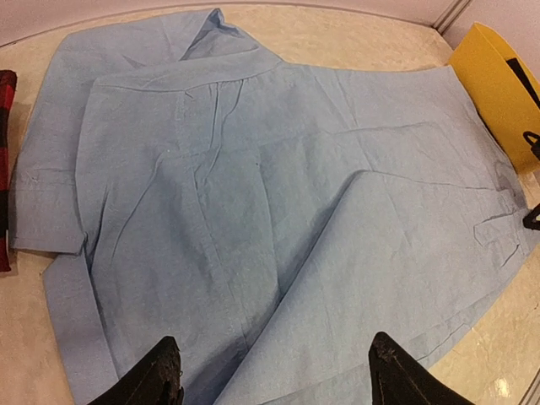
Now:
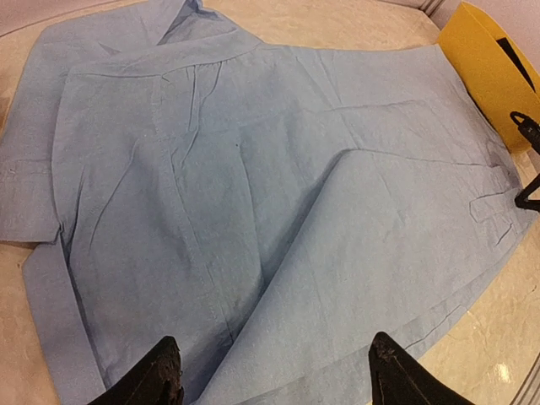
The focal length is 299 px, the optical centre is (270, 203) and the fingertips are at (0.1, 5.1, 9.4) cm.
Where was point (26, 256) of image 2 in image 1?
[46, 265]
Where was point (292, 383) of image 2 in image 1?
[299, 393]
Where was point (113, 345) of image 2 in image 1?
[132, 354]
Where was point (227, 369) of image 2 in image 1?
[238, 377]
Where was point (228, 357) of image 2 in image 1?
[240, 366]
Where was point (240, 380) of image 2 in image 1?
[248, 387]
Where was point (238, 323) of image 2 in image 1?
[255, 337]
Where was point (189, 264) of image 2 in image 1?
[210, 280]
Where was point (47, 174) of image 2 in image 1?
[71, 184]
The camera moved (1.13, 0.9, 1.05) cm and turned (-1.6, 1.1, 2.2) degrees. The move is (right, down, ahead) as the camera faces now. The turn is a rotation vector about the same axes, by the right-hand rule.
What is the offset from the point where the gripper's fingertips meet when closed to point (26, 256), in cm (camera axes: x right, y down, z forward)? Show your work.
Match in image 1: (46, 265)
Lens distortion: too large to triangulate
Depth by eye ≈ 17.3 cm
Right of the camera ≈ -18.8 cm
Down from the camera ≈ 4.1 cm
Offset = (right, down, depth) - fingertips = (-18.8, 4.1, 17.3) - (0.1, 5.1, 9.4) = (-18.9, -1.0, 7.9) cm
Between the fingers? no
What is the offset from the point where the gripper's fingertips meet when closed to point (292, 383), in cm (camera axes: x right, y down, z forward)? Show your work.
Match in image 1: (299, 393)
Lens distortion: too large to triangulate
Depth by eye ≈ 19.1 cm
Right of the camera ≈ 1.6 cm
Down from the camera ≈ 13.2 cm
Offset = (right, down, depth) - fingertips = (1.6, 13.2, 19.1) - (0.1, 5.1, 9.4) = (1.5, 8.1, 9.7) cm
Between the fingers? no
